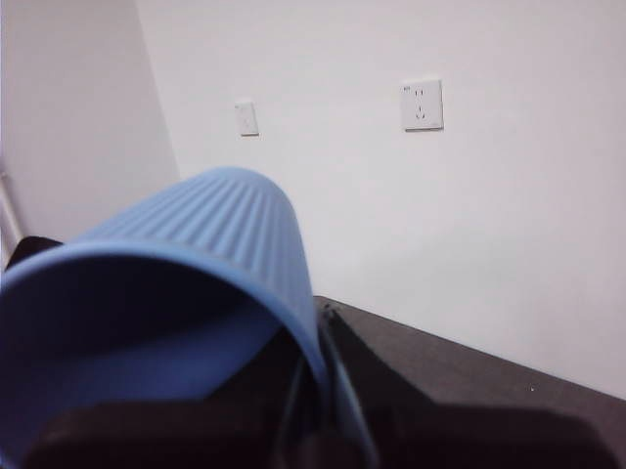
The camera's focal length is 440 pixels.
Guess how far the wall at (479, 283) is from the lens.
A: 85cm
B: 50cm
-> A
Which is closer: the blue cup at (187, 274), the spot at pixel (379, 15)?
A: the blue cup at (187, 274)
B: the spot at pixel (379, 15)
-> A
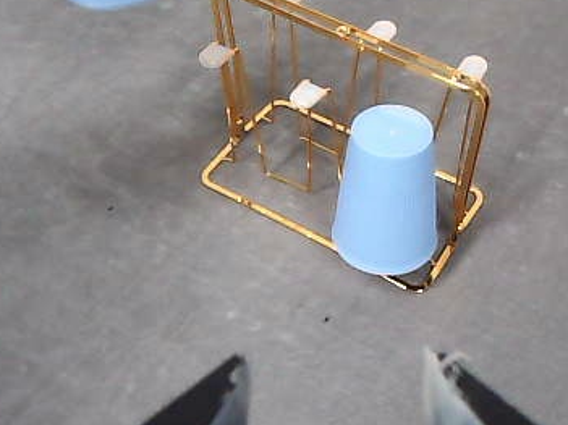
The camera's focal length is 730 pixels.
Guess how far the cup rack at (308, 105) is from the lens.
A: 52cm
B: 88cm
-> A
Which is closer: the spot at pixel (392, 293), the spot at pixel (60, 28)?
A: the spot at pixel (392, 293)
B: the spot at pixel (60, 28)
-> A
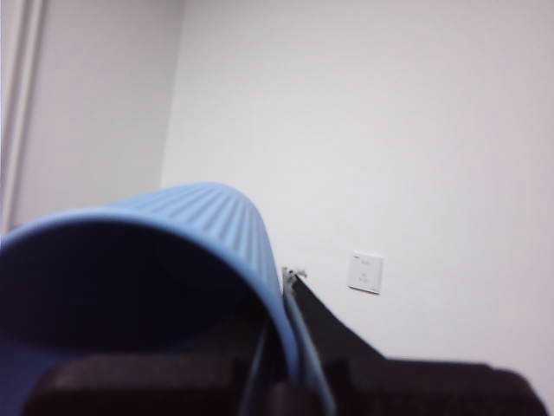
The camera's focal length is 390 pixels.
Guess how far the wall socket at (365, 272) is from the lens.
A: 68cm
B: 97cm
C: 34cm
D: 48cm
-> B
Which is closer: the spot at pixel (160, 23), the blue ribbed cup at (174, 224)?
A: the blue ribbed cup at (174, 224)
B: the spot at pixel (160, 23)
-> A
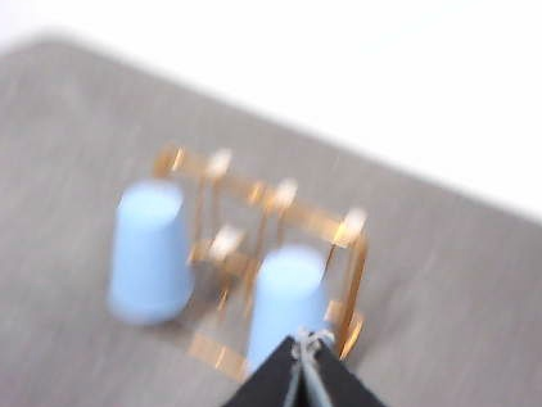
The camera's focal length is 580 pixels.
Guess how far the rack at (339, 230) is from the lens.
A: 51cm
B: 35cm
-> A
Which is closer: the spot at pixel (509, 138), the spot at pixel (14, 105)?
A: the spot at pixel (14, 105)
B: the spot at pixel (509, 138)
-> B
